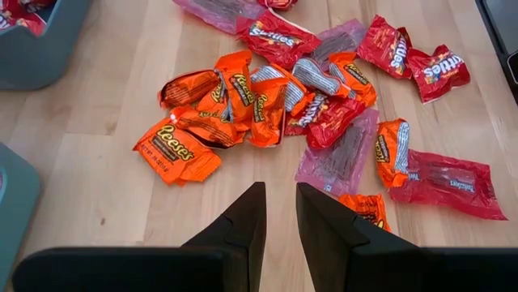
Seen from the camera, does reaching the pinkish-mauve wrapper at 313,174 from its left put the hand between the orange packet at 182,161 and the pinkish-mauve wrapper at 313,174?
yes
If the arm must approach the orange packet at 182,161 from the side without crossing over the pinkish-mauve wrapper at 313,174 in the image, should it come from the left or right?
left
